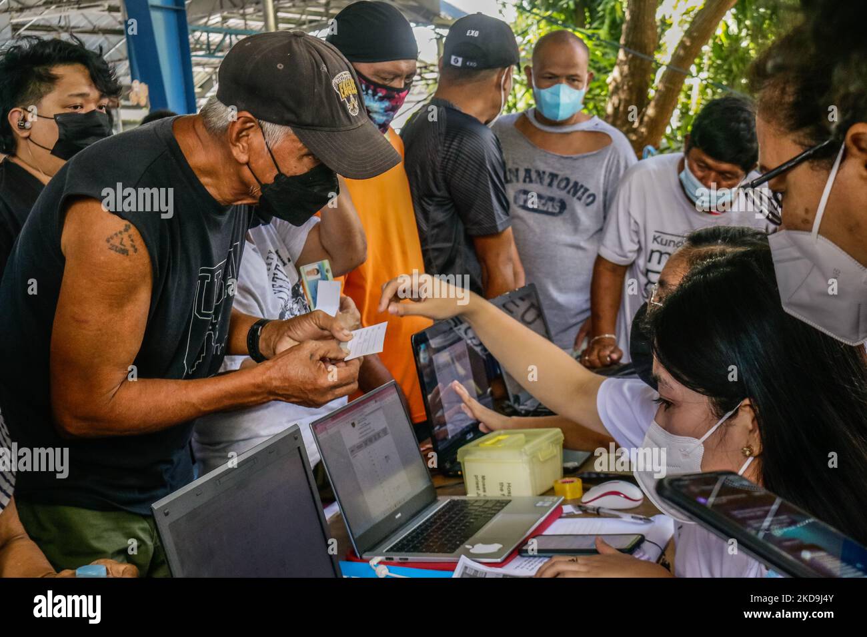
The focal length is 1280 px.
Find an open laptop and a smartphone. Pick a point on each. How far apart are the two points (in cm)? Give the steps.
Open laptop: at (410, 490), depth ≈ 203.3 cm
Smartphone: at (577, 544), depth ≈ 188.5 cm
Offset in the image plane ≈ 25.6 cm
Depth offset = 203.3 − 188.5 = 14.8 cm
Total distance = √(offset in the image plane² + depth offset²) = √(25.6² + 14.8²) = 29.6 cm
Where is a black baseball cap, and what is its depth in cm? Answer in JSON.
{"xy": [307, 98], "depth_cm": 173.2}
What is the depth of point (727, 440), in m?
1.69
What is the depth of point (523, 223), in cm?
294.1
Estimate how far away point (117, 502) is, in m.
1.80
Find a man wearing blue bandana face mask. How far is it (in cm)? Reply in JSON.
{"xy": [561, 180], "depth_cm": 290.4}
